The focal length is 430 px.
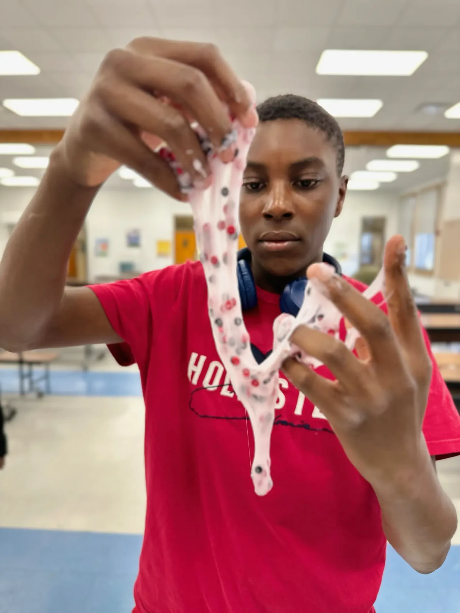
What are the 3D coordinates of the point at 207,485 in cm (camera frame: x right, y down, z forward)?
(-4, 32, 76)

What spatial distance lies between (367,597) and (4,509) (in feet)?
8.11

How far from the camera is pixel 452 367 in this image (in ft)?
10.9

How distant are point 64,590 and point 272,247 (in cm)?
206

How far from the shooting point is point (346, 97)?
14.2 ft

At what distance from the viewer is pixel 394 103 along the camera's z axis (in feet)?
14.8

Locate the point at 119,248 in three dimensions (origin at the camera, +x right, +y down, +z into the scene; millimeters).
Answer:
(-2552, -1340, 9828)

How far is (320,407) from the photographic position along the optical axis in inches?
18.1

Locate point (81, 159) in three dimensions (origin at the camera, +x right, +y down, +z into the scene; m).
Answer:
(-0.17, -0.17, 0.50)

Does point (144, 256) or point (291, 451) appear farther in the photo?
point (144, 256)

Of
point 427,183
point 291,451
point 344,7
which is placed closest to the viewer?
point 291,451

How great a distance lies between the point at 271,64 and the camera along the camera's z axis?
363cm

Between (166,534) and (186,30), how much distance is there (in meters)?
3.41

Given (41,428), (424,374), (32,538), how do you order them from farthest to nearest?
(41,428), (32,538), (424,374)

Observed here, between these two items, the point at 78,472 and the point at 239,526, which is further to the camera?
the point at 78,472

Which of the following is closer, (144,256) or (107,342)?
(107,342)

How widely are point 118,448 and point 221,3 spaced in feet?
10.5

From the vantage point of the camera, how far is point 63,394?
177 inches

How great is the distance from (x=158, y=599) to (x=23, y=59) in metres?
4.19

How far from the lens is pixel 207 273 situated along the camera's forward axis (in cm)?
52

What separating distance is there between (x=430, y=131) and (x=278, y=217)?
232 inches

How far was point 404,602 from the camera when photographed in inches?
76.2

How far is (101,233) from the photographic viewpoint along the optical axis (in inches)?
385
